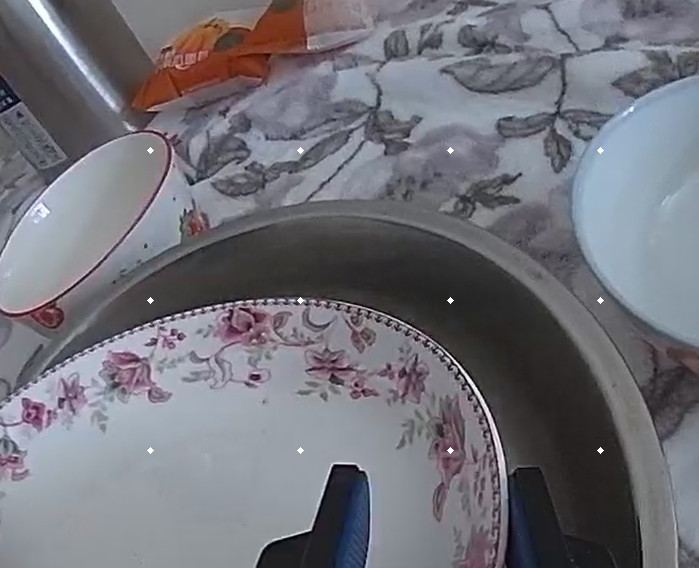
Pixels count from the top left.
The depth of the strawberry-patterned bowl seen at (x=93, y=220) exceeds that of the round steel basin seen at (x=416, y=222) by 15.6 cm.
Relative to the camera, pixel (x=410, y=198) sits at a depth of 29.3 cm.
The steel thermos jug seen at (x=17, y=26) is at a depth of 39.1 cm.
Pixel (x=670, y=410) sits 18.2 cm from the camera.
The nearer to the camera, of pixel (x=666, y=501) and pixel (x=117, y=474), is pixel (x=666, y=501).
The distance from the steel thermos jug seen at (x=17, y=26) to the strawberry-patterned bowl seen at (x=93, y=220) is 17.0 cm.
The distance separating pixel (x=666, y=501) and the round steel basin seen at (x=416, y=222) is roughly 10.9 cm.
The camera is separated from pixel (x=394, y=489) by 15.7 cm.
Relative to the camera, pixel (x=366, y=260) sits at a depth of 20.6 cm.
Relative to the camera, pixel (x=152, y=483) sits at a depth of 19.1 cm.
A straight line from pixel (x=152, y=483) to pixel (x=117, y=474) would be 1.4 cm long.
